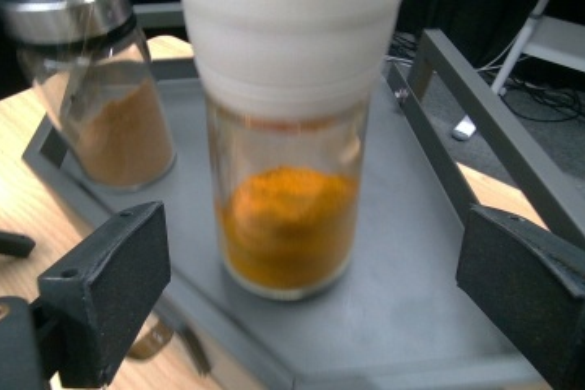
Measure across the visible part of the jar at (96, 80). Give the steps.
Real size ≈ 5.8 cm
Edges: (43, 104), (149, 58)
Size in pixels = √((149 − 43)² + (104 − 58)²) = 116 px
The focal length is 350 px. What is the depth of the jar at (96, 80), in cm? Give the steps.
Distance from the camera = focal length × real size / size in pixels = 350 × 5.8 / 116 = 17.5 cm
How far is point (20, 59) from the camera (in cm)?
16.5
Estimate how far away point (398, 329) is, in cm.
17.2
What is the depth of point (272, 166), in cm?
13.4
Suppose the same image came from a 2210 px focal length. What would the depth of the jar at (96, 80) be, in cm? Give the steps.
Distance from the camera = focal length × real size / size in pixels = 2210 × 5.8 / 116 = 110.5 cm
